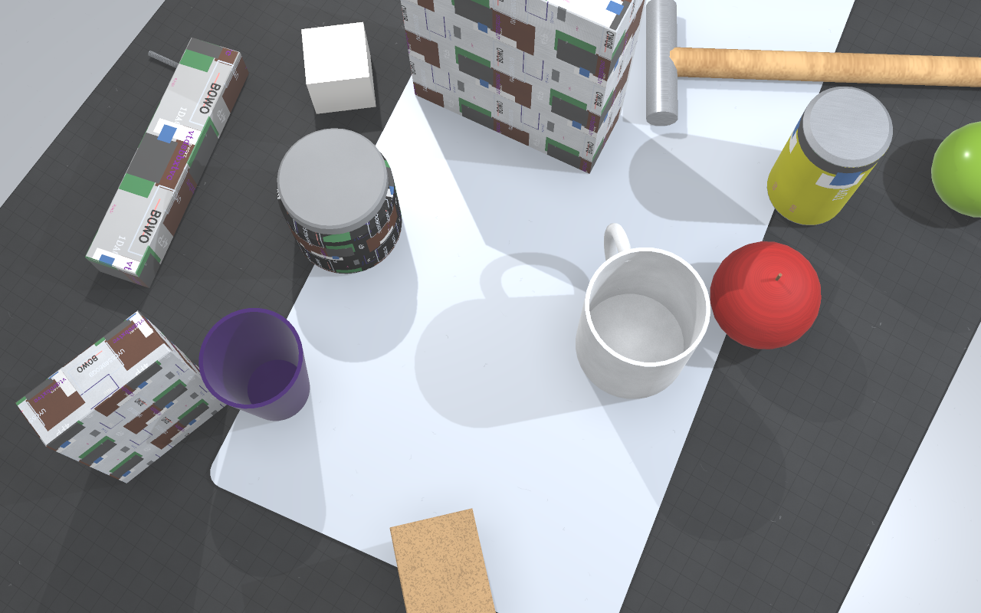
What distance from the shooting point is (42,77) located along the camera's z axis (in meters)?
1.749

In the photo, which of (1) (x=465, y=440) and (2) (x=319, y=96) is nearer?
(1) (x=465, y=440)

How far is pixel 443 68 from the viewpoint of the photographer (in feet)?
2.875

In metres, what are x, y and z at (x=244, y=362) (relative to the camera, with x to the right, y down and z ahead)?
(-0.191, 0.043, 0.848)

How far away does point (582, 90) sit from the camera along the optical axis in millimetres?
800

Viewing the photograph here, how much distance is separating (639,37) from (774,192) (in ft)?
0.618

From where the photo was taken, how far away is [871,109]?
80.4 centimetres

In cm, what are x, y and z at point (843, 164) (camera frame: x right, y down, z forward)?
(25.7, -10.4, 79.5)

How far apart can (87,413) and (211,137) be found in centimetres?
30.5

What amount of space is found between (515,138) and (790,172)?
23.0cm

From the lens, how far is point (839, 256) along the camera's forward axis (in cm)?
90.2

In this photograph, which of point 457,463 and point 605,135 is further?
point 605,135

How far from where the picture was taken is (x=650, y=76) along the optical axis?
3.044 feet

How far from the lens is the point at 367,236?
83.3 centimetres

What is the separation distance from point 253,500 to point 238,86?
1.172 feet

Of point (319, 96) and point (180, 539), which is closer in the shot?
point (180, 539)

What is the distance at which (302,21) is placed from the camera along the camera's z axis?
974mm
